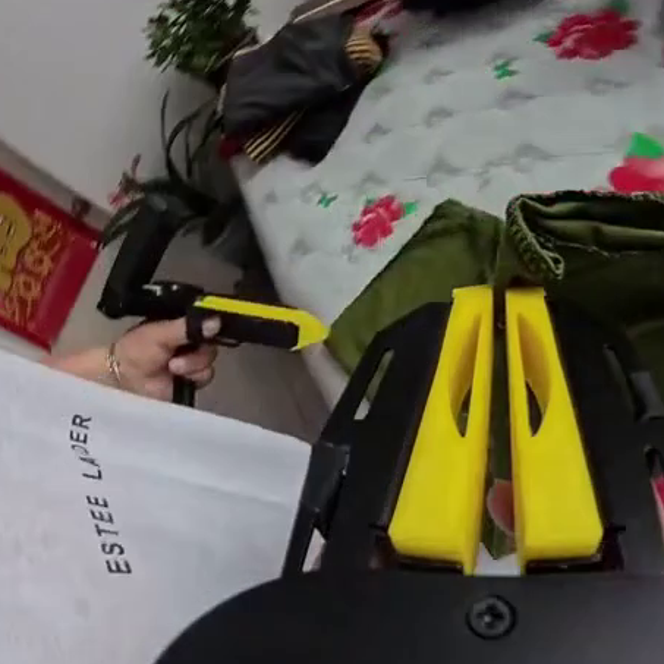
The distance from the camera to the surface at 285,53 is 70.0 cm.
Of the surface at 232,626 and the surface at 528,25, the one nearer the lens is the surface at 232,626.
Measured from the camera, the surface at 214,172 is 143.4 cm away.
